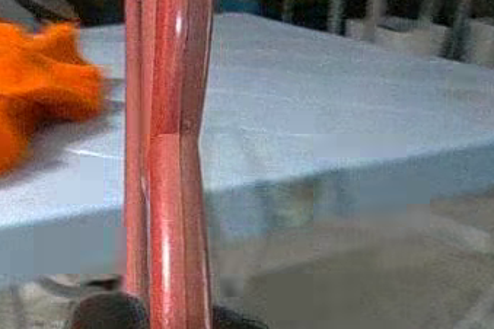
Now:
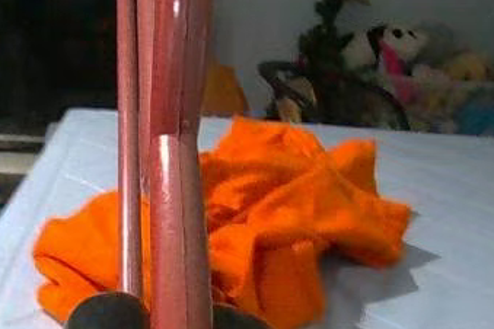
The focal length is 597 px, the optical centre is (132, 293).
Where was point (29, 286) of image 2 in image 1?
out of view
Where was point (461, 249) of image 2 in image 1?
hidden
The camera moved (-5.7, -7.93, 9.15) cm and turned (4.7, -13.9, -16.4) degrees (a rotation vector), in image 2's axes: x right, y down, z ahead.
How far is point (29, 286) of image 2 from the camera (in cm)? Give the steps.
In image 1: out of view, so can't triangulate
Depth by eye: about 37.1 cm
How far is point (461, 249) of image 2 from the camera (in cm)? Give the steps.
In image 1: hidden, so can't triangulate
Depth by eye: about 49.8 cm
